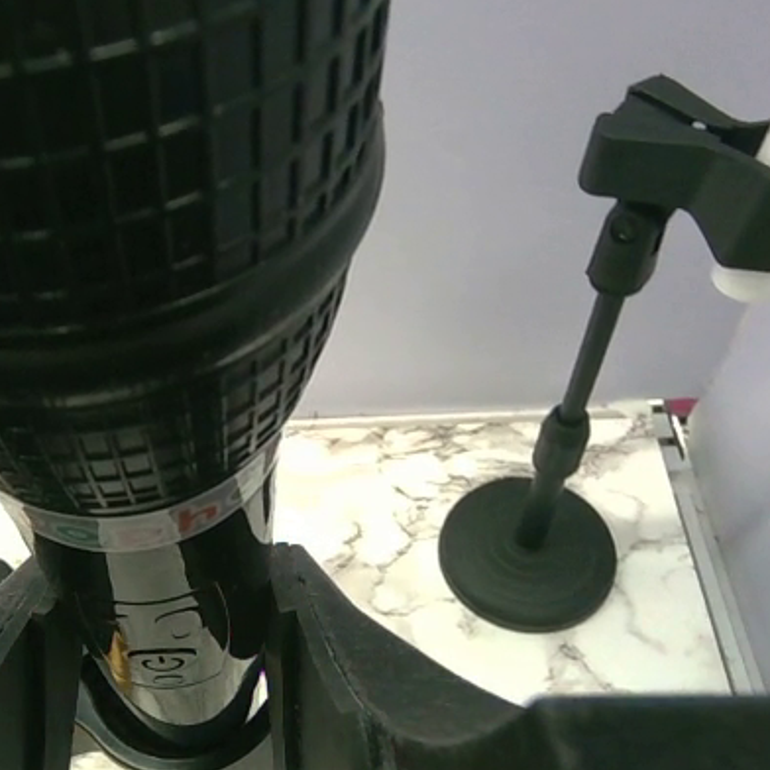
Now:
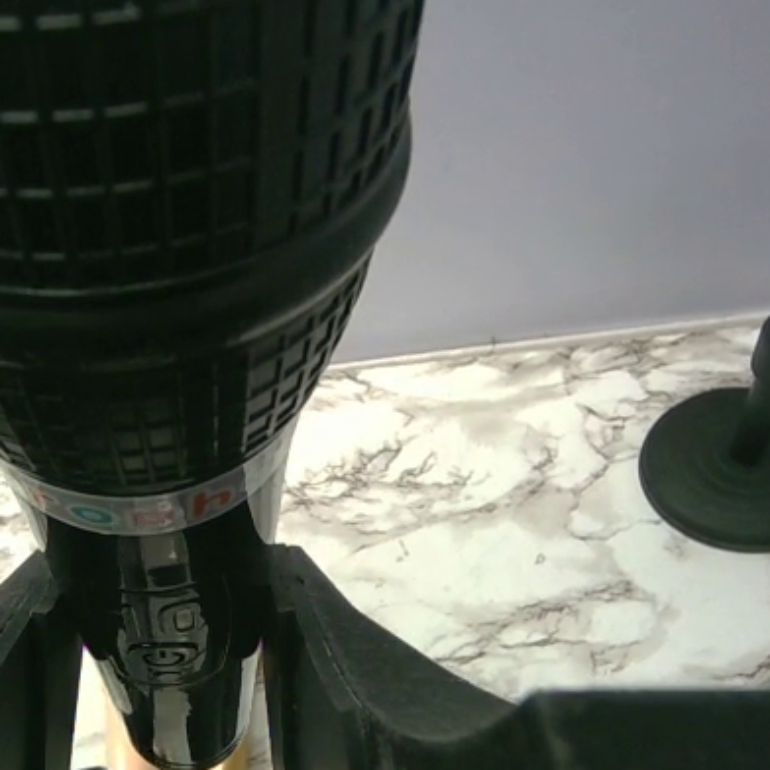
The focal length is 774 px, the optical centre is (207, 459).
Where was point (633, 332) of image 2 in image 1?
[439, 418]
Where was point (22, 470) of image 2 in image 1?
moved
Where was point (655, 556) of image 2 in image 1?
[448, 633]
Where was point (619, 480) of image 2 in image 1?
[421, 558]
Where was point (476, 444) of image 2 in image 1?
[293, 517]
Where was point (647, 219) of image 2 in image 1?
[452, 315]
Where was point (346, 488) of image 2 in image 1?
hidden
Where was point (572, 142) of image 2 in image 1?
[388, 238]
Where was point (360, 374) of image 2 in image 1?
hidden
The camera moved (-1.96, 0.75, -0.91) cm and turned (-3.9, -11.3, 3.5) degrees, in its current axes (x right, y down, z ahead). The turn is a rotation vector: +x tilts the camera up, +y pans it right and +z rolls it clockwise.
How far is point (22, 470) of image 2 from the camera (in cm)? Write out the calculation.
Match in image 1: it moved, so can't triangulate
Depth ~ 8.3 cm
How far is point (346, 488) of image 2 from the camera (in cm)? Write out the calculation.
Match in image 1: hidden, so can't triangulate
Depth ~ 57.1 cm
